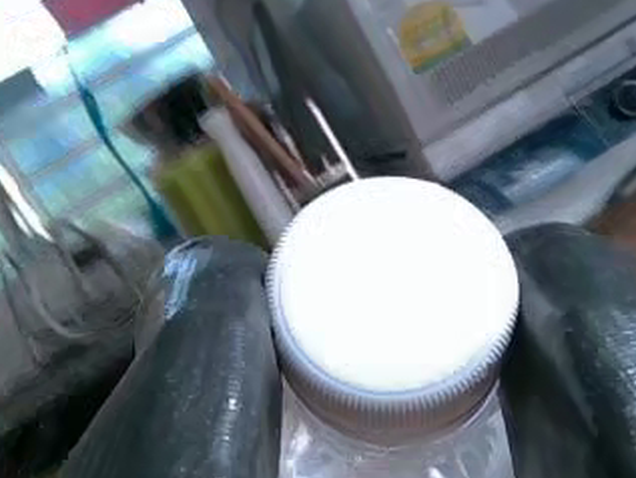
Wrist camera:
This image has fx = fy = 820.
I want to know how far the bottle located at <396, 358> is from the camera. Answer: I'd say 83 mm.
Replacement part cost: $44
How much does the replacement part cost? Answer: $44
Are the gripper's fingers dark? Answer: Yes, they are
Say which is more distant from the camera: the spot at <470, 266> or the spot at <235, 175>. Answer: The spot at <235, 175>, it's more distant.
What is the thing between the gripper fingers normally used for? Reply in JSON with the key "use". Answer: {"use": "holding liquids"}
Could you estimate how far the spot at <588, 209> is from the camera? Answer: 1063 mm, roughly.
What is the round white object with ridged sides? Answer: A screw cap
